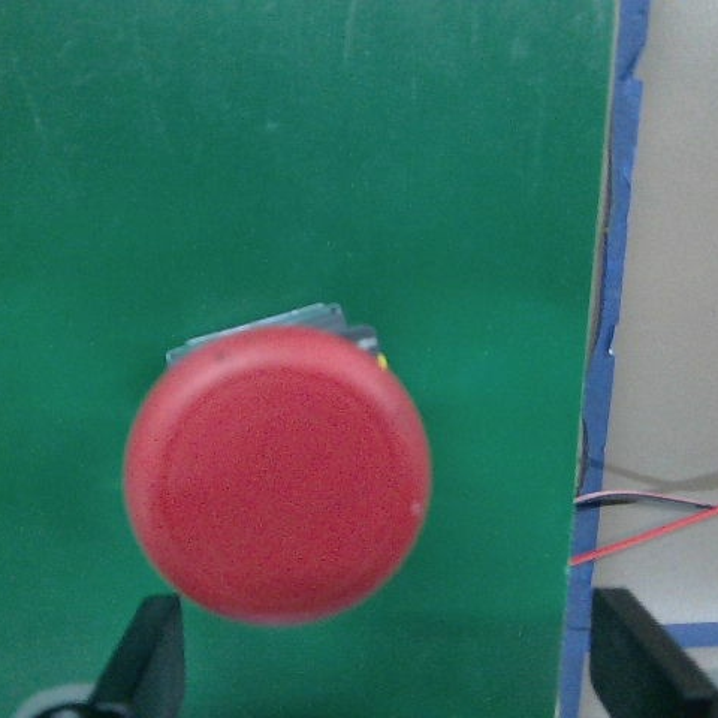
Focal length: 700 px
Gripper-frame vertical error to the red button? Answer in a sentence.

Shift 4.1 centimetres up to line up.

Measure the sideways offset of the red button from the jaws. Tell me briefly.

Should be 2.1 centimetres left.

